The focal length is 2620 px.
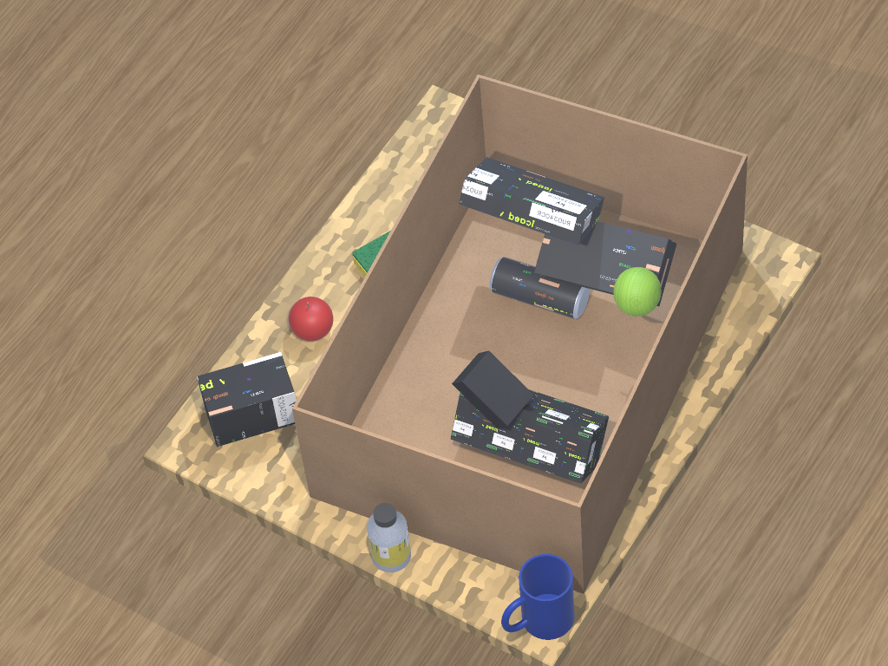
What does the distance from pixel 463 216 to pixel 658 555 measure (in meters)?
0.989

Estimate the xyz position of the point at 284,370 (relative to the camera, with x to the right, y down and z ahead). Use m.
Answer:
(-0.217, 0.051, 3.571)

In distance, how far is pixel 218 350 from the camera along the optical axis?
4.840m

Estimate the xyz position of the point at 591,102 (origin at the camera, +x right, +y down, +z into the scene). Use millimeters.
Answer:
(290, -451, 5122)

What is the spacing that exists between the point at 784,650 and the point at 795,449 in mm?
402

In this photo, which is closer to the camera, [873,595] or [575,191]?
[575,191]

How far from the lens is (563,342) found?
3657mm

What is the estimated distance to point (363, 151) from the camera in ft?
16.694

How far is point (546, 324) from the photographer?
12.060ft

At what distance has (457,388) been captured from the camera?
11.411 ft

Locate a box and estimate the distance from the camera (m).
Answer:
[538, 435], 3.479 m

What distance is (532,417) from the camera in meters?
3.475

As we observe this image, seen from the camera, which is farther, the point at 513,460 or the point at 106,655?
the point at 106,655

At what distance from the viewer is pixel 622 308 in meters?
3.515

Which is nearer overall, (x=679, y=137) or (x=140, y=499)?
(x=679, y=137)

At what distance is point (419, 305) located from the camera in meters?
3.709

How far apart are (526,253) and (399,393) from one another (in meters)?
0.294

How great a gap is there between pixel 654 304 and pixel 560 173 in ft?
1.091
